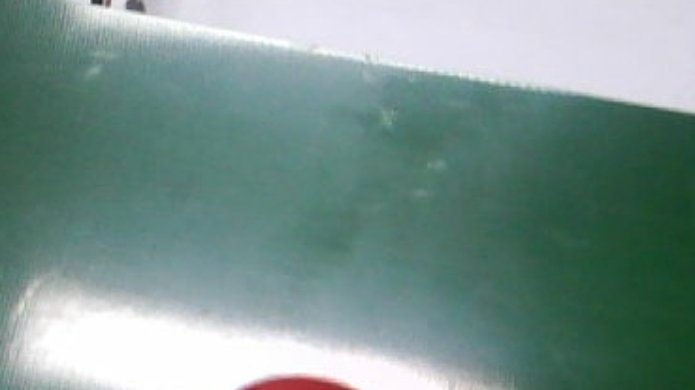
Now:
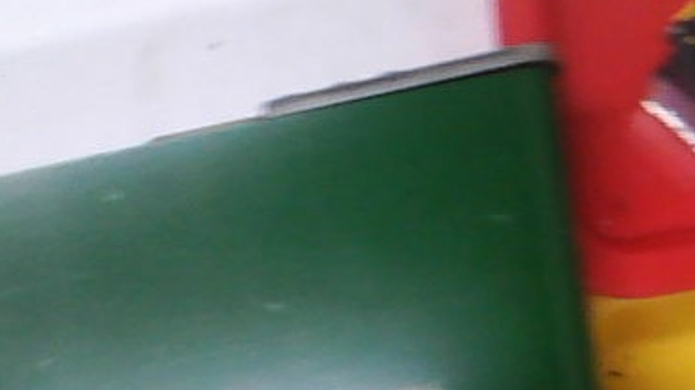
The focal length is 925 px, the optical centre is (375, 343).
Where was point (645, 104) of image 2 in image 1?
out of view
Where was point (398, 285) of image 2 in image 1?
out of view
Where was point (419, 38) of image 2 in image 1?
out of view
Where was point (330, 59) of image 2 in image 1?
out of view
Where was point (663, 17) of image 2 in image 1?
out of view
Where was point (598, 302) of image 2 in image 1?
out of view
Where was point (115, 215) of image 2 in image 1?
out of view
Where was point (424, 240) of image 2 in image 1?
out of view
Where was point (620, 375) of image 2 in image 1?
out of view
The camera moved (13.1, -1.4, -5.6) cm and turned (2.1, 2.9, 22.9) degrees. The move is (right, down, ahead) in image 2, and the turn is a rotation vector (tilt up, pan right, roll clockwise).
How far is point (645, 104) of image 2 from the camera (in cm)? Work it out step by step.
In image 1: out of view, so can't triangulate
Estimated depth ≈ 31.3 cm
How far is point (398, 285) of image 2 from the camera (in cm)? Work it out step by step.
In image 1: out of view, so can't triangulate
Estimated depth ≈ 24.5 cm
